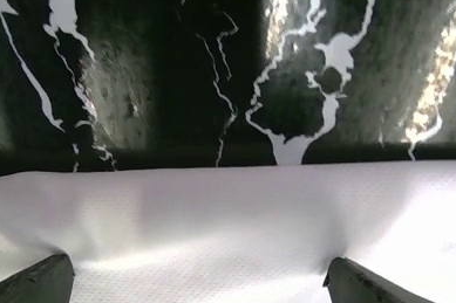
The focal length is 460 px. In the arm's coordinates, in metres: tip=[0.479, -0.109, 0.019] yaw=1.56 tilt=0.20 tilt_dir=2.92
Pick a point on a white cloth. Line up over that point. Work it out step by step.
White cloth: at (202, 263)
Going straight down, the gripper lands at: (199, 263)
Error right in the picture ≈ 0.000 m
Error up in the picture ≈ 0.008 m
Picture right, in the arm's axes = (cos(yaw), sin(yaw)) = (cos(1.56), sin(1.56)) = (0.011, 1.000)
Picture up, in the arm's axes = (-sin(yaw), cos(yaw)) = (-1.000, 0.011)
Move = error right × picture right + error up × picture up = 0.000 × (0.011, 1.000) + 0.008 × (-1.000, 0.011) = (-0.008, 0.000) m
New position = tip + move = (0.479, -0.109) + (-0.008, 0.000) = (0.471, -0.109) m
Length of the move = √((-0.008)² + 0.000²) = 0.008 m
Already lined up (within 0.02 m)? 0.008 < 0.02, so yes
